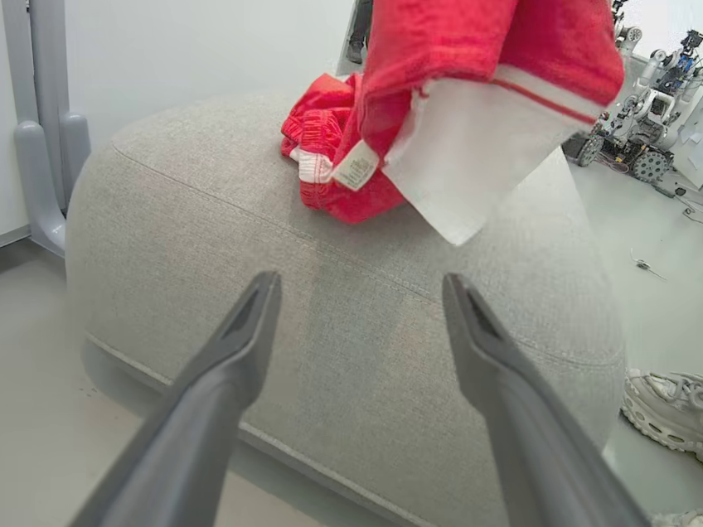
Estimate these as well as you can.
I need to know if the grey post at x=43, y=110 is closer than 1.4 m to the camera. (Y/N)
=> Y.
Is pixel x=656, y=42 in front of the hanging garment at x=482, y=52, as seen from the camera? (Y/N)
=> N.
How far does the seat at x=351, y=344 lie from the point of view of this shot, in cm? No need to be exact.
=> Around 32 cm.
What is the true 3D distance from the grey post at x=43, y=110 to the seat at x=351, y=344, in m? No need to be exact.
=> Around 0.56 m.
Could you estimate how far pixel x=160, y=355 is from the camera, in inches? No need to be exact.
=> Around 16 in.
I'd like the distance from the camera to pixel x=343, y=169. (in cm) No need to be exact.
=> Around 26 cm.
